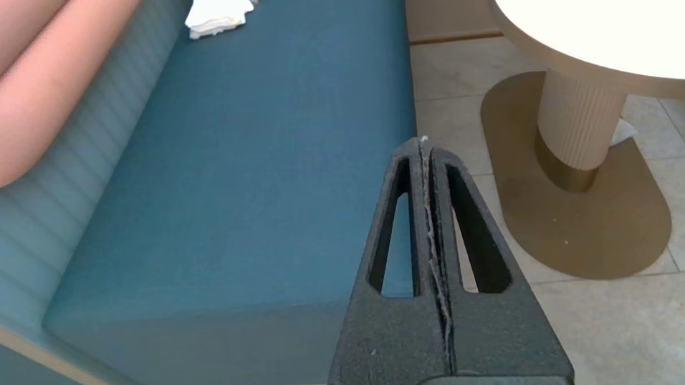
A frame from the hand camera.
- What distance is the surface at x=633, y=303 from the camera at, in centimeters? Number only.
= 95.4
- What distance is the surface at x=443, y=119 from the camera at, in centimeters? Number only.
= 139.3
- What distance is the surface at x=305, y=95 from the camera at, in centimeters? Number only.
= 84.9
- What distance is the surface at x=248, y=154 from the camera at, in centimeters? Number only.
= 78.1
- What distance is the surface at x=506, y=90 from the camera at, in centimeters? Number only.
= 141.9
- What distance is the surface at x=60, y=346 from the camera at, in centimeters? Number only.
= 70.1
